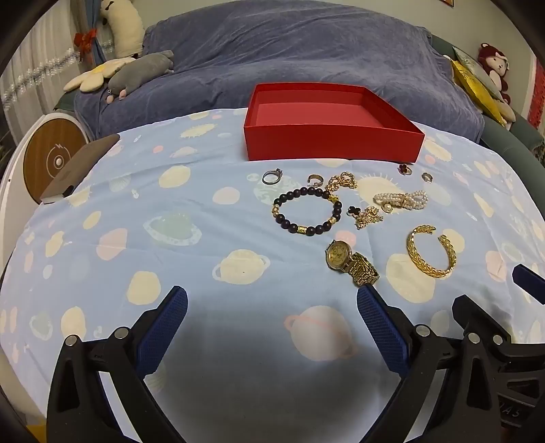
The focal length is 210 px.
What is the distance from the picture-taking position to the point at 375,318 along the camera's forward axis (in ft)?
0.283

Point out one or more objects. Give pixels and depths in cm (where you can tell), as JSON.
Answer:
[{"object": "dark bead bracelet", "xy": [308, 211]}, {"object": "gold watch", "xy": [353, 262], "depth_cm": 15.4}, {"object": "clover-charm gold chain", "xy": [366, 216]}, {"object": "red box", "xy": [332, 140], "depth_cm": 23.0}, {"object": "blue planet-print tablecloth", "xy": [143, 211], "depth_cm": 21.0}, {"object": "blue-grey throw", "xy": [290, 48], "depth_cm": 81.3}]

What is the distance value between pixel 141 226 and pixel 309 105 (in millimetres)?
385

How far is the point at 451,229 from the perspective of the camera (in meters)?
0.180

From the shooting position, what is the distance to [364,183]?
0.743 feet

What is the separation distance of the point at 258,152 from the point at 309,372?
0.232 metres

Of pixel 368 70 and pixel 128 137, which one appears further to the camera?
pixel 368 70

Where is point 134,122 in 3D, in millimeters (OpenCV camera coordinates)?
(-659, -502, 744)

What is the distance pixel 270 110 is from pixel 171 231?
1.029ft

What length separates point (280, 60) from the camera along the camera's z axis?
31.44 inches

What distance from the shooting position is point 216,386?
0.107 m

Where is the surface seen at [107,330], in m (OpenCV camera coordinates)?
(-0.144, 0.087, 0.124)

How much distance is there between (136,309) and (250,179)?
179 millimetres

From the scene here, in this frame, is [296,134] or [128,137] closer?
[296,134]

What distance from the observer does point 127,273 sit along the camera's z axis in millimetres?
160

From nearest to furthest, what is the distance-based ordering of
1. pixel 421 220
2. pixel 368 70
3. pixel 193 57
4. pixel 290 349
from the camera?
pixel 290 349, pixel 421 220, pixel 368 70, pixel 193 57

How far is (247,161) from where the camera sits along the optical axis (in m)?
0.256

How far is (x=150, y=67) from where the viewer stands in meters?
0.748
